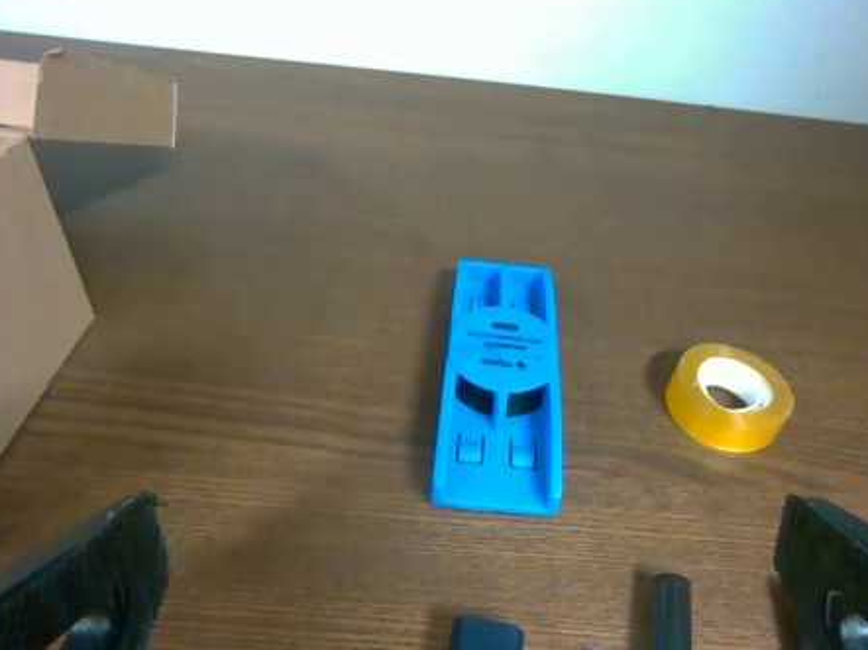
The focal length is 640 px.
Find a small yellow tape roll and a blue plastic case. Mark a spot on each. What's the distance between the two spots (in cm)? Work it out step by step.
Small yellow tape roll: pixel (739, 431), depth ≈ 29.0 cm
Blue plastic case: pixel (497, 440), depth ≈ 27.7 cm
Gap across the image ≈ 11.1 cm
Depth gap = 29.0 - 27.7 = 1.3 cm
Distance = sqrt(gap across the image^2 + depth gap^2) = sqrt(11.1^2 + 1.3^2) = 11.2 cm
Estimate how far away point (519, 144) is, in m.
0.511
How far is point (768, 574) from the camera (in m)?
0.253
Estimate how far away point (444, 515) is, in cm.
25.6
